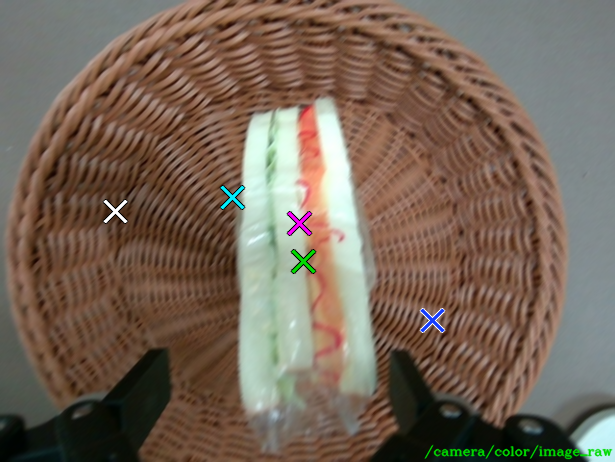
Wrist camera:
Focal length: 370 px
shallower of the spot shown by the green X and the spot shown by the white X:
The spot shown by the green X
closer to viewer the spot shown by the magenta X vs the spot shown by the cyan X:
The spot shown by the magenta X
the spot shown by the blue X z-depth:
245 millimeters
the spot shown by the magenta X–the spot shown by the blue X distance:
138 millimeters
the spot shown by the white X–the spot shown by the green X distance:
142 millimeters
